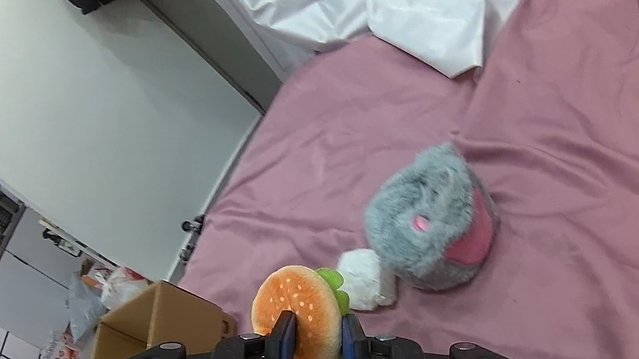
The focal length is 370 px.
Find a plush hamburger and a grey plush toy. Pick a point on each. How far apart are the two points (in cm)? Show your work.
Plush hamburger: at (298, 309), depth ~ 14.0 cm
Grey plush toy: at (428, 238), depth ~ 19.0 cm
Offset in the image plane ~ 7.1 cm
Depth offset = 19.0 - 14.0 = 5.0 cm
Straight-line distance = sqrt(offset in the image plane**2 + depth offset**2) = sqrt(7.1**2 + 5.0**2) = 8.7 cm
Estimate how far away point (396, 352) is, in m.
0.09
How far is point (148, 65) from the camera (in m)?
1.24
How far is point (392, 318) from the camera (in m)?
0.24
